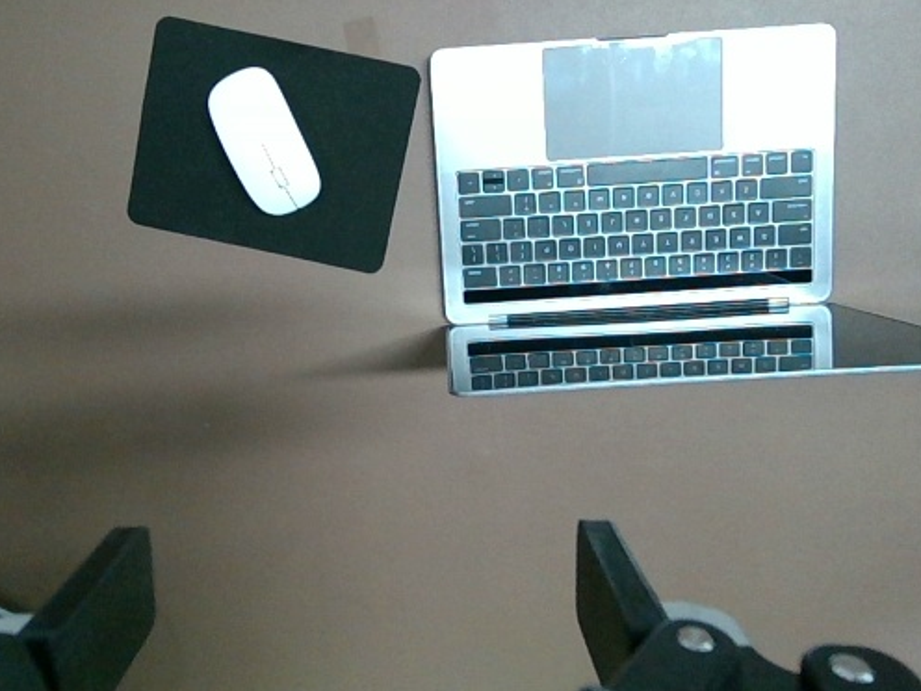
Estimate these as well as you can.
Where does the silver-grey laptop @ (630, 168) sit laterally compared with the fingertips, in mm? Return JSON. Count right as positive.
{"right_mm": 175}
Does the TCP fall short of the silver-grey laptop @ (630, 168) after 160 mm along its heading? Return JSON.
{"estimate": true}
